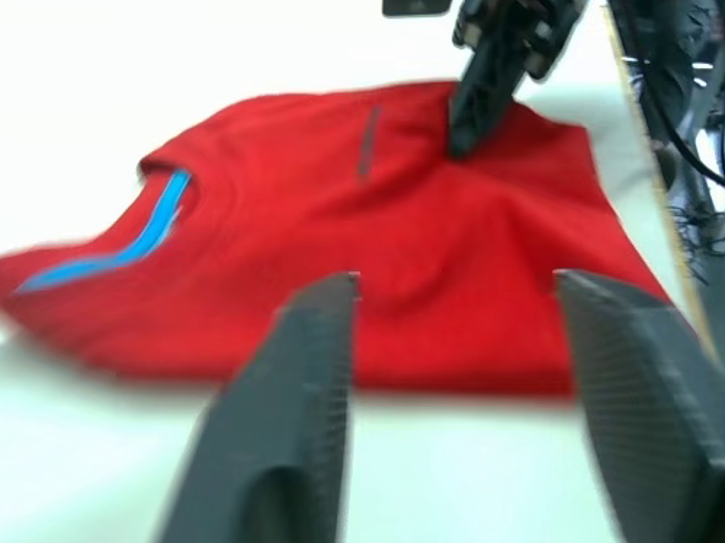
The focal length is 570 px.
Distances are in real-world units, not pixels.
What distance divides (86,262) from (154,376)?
7.3 cm

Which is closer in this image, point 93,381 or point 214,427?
point 214,427

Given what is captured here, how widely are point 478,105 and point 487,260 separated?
0.340 feet

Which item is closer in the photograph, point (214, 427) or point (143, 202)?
point (214, 427)

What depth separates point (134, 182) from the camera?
0.31 m

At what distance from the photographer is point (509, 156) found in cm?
30.4

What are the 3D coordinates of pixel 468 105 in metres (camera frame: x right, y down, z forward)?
(0.056, -0.088, 0.297)

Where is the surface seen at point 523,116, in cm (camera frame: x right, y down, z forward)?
(9.4, -9.0, 32.4)

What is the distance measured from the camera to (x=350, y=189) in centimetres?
27.5

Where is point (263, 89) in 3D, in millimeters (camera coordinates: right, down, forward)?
(-71, -132, 413)

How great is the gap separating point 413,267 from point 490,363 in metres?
0.05

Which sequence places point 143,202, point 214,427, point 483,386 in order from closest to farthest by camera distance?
point 214,427, point 483,386, point 143,202

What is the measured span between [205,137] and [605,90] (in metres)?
0.27

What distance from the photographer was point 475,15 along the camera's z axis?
286mm

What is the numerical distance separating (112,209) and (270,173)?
0.08 meters

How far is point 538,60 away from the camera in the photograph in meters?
0.29

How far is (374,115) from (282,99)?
6.9 centimetres

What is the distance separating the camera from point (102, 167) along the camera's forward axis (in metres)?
0.33

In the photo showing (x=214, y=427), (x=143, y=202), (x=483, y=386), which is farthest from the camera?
(x=143, y=202)

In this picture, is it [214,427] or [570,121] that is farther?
[570,121]

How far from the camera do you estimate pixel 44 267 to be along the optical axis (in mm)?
238

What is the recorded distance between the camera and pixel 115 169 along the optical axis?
1.061ft

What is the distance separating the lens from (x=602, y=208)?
0.892 feet
